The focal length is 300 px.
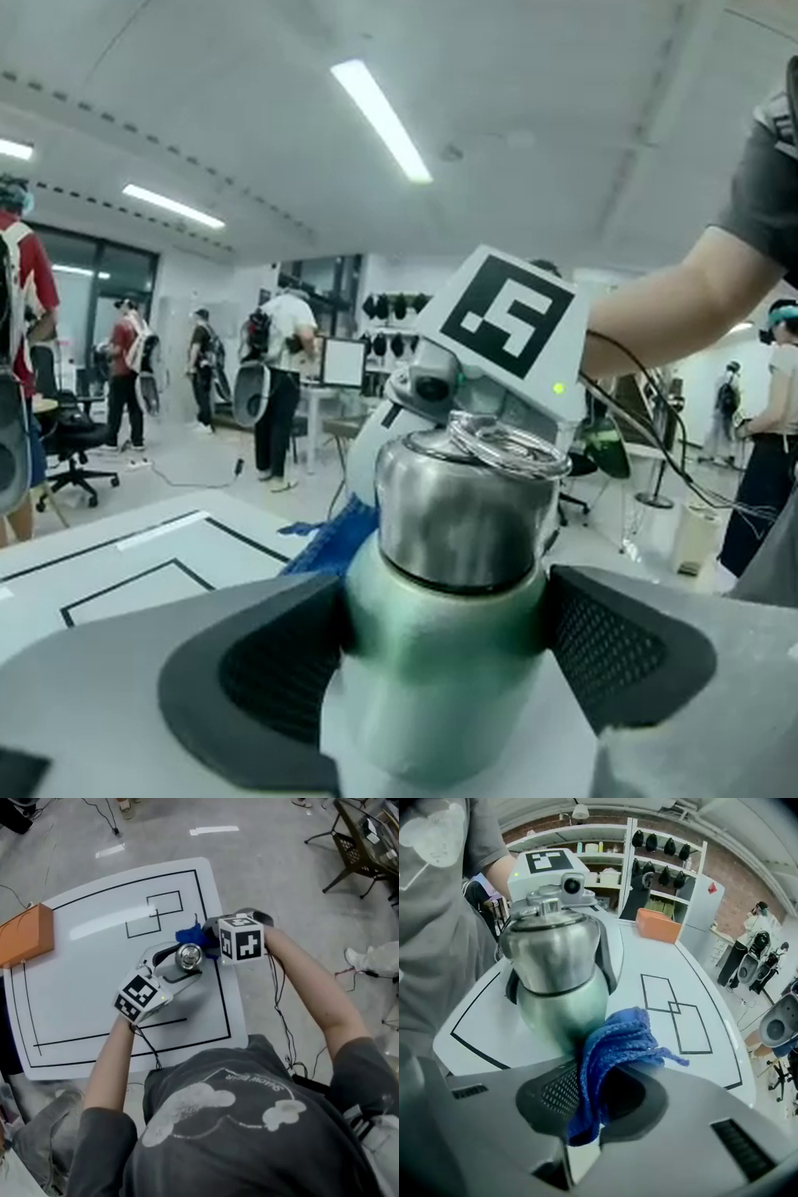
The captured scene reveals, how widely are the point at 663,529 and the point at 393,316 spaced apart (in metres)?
3.220

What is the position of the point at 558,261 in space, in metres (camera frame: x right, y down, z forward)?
(1.847, -1.692, 3.112)

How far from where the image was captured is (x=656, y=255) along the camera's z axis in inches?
100.50

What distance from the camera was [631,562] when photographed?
4.412 ft

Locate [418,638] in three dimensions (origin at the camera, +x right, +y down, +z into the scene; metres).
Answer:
(0.003, 0.061, 0.063)

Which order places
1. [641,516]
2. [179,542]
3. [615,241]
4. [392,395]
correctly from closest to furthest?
[392,395]
[179,542]
[641,516]
[615,241]

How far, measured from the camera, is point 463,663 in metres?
0.060

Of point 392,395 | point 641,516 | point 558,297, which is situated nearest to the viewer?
point 558,297

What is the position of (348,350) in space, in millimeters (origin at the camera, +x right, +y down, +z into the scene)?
(-473, -453, 2812)

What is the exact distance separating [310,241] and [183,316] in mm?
2162

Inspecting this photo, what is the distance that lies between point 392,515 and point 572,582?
0.179 ft

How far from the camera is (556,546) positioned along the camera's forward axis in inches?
63.17

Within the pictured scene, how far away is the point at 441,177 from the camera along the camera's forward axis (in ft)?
8.371

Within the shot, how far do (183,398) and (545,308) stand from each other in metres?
5.173

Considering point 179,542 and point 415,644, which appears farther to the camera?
point 179,542

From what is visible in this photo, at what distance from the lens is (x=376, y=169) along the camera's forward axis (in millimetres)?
2566

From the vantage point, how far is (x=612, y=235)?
2.509 metres

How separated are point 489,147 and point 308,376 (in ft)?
8.405

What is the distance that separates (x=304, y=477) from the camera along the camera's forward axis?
2.578 m

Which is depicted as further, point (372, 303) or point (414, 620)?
point (372, 303)

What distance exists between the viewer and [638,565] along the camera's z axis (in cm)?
131.6

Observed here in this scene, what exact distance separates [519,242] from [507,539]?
4.093 metres

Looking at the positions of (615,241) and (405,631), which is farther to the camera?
(615,241)
